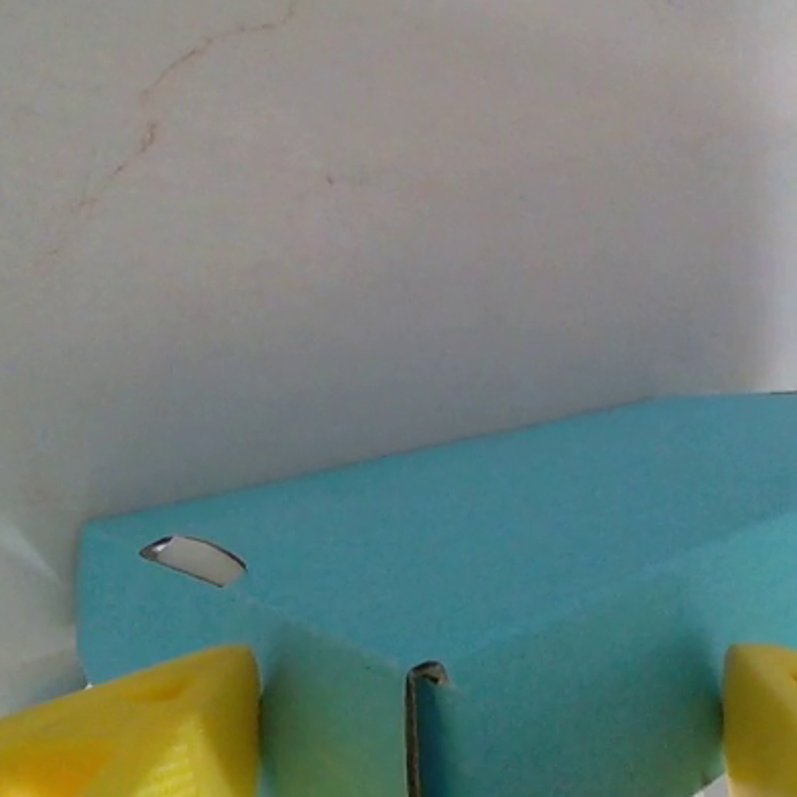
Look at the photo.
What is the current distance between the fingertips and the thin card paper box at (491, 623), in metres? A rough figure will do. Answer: Approximately 0.01 m
